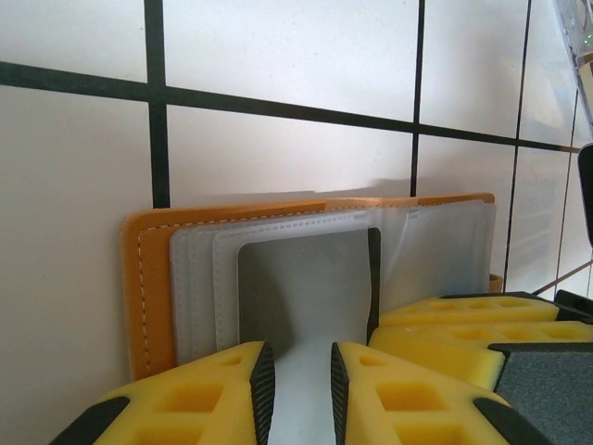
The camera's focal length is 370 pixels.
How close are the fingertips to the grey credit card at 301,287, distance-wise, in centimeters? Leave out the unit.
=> 1.9
